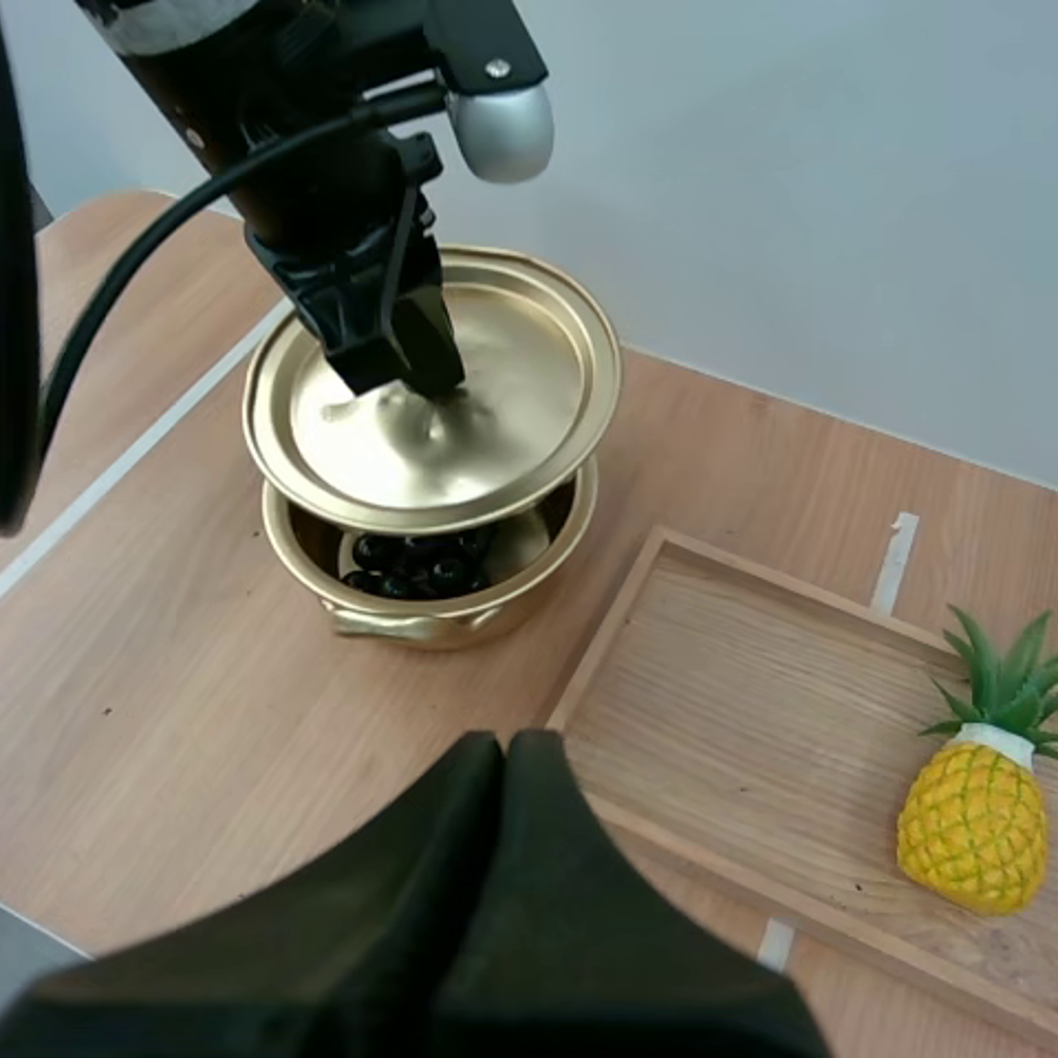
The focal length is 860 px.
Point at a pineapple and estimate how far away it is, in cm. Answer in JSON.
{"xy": [975, 827], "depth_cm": 34.2}
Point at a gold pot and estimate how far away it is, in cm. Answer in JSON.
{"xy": [538, 538], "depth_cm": 44.4}
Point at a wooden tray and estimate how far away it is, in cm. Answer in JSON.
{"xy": [743, 710], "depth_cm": 42.9}
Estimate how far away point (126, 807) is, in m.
0.398
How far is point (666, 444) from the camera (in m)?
0.541
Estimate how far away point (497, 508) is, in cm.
35.5
